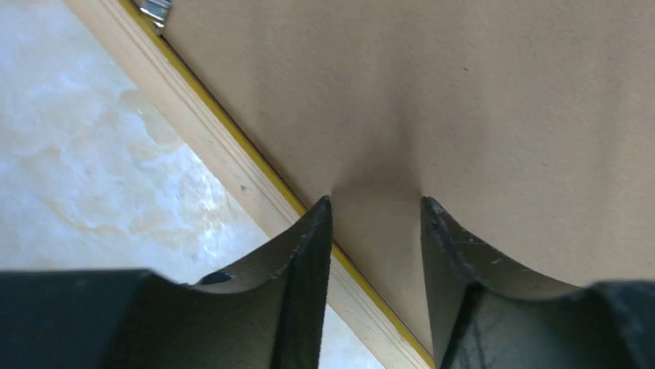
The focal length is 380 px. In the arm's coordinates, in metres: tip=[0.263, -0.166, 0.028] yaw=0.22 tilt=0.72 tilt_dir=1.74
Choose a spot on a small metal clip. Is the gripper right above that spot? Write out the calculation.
Small metal clip: at (157, 3)
Spot straight below the gripper: (375, 199)
Gap right in the image ≈ -0.084 m
Gap up in the image ≈ 0.078 m
Image right, in the arm's axes = (cos(yaw), sin(yaw)) = (cos(0.22), sin(0.22)) = (0.976, 0.218)
Image up, in the arm's axes = (-sin(yaw), cos(yaw)) = (-0.218, 0.976)
Move = gap right × image right + gap up × image up = -0.084 × (0.976, 0.218) + 0.078 × (-0.218, 0.976) = (-0.099, 0.058) m
Target = tip + move = (0.263, -0.166) + (-0.099, 0.058) = (0.164, -0.108) m
Length of the move = √((-0.099)² + 0.058²) = 0.115 m
Lined up (within 0.02 m)? 0.115 ≥ 0.02, so no
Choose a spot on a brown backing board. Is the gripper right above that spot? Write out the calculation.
Brown backing board: at (504, 80)
Spot straight below the gripper: (375, 199)
Gap right in the image ≈ 0.050 m
Gap up in the image ≈ 0.049 m
Image right, in the arm's axes = (cos(yaw), sin(yaw)) = (cos(0.22), sin(0.22)) = (0.976, 0.218)
Image up, in the arm's axes = (-sin(yaw), cos(yaw)) = (-0.218, 0.976)
Move = gap right × image right + gap up × image up = 0.050 × (0.976, 0.218) + 0.049 × (-0.218, 0.976) = (0.038, 0.059) m
Target = tip + move = (0.263, -0.166) + (0.038, 0.059) = (0.301, -0.107) m
Length of the move = √(0.038² + 0.059²) = 0.070 m
Lined up (within 0.02 m)? 0.070 ≥ 0.02, so no
